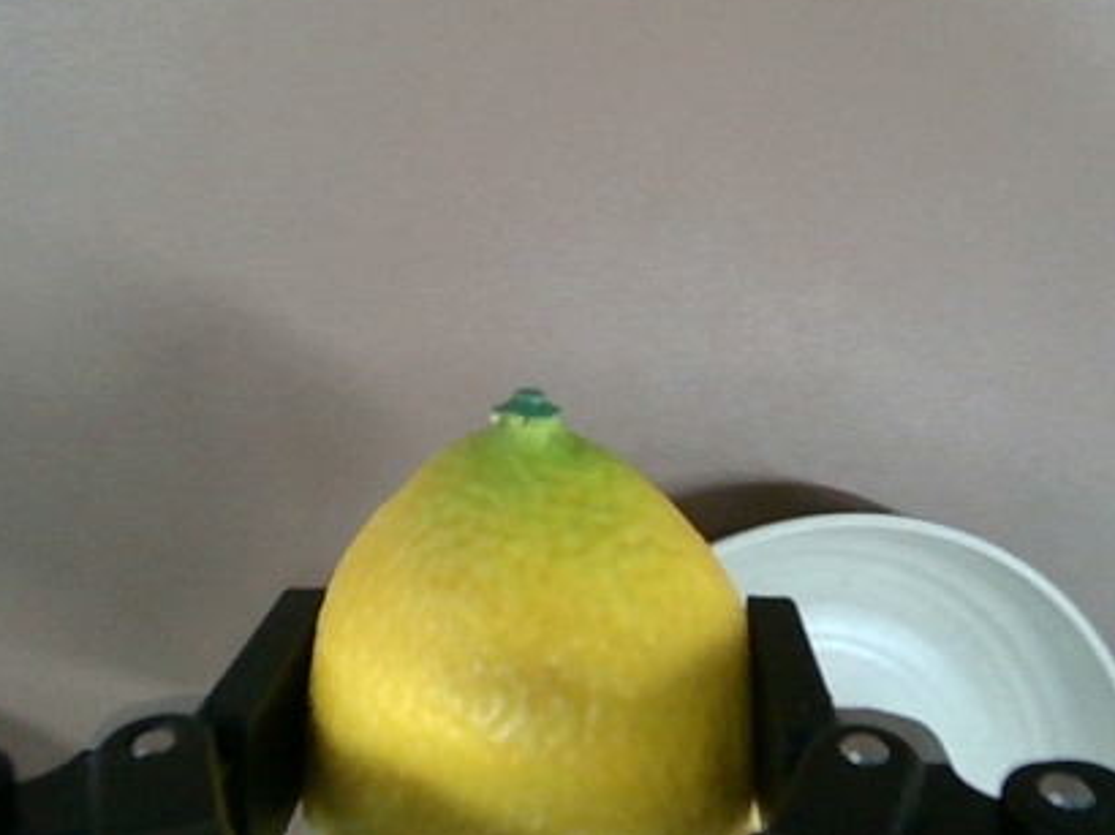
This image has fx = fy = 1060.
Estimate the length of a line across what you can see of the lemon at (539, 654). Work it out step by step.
True span ≈ 5.5 cm
Opposite edges: (314, 654), (746, 654)
Apparent span = 746 - 314 = 432 px
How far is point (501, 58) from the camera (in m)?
0.252
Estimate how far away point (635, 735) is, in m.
0.121
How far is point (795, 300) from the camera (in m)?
0.274
